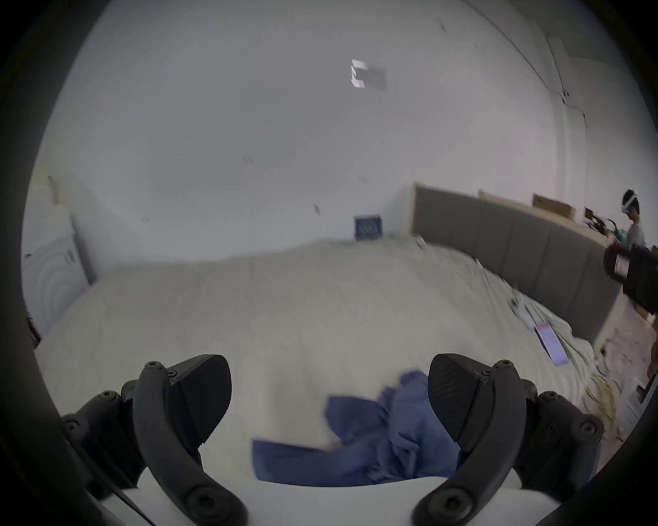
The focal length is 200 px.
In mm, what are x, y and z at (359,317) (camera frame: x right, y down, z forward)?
(84, 151, 542)

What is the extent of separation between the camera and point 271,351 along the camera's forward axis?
434 millimetres

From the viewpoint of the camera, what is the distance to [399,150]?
1040 millimetres

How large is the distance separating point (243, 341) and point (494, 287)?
83.9 cm

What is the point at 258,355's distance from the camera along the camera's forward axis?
0.418 metres

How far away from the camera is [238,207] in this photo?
0.939 metres

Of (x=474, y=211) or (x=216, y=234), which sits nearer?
(x=474, y=211)

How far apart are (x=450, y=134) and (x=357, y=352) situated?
4.963 feet

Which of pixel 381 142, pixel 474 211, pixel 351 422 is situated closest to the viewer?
pixel 351 422

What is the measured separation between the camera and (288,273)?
2.635ft

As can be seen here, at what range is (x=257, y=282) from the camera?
0.743 m

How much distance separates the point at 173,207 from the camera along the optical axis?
0.827 meters

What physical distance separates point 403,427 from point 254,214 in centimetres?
103.0

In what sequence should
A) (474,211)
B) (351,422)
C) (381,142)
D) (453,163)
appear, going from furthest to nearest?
(453,163) → (381,142) → (474,211) → (351,422)

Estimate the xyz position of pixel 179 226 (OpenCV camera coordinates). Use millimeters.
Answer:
(-796, -193, 874)

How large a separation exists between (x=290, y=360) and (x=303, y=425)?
0.512 ft

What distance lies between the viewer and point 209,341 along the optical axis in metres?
0.443

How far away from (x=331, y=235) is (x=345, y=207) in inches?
6.92

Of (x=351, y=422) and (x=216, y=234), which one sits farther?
(x=216, y=234)

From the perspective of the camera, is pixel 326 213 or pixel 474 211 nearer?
pixel 474 211

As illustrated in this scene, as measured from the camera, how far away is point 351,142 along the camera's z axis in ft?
3.142

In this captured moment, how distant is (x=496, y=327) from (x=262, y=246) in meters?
1.078

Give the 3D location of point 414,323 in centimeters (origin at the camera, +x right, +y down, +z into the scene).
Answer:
(23.2, 16.4, 50.1)
